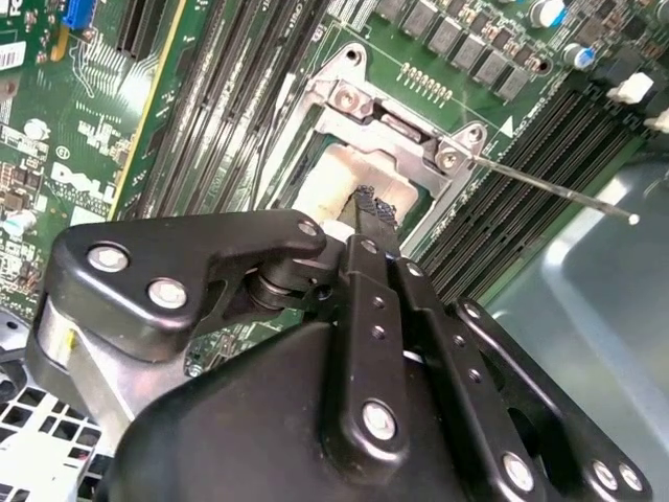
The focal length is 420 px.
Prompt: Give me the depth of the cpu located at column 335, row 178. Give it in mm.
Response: about 163 mm

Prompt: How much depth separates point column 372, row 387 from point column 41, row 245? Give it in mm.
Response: about 120 mm

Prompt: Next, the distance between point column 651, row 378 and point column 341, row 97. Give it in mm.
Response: about 139 mm

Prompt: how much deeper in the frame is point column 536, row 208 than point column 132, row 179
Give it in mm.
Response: about 33 mm

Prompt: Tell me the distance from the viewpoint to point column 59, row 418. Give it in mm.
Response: about 242 mm

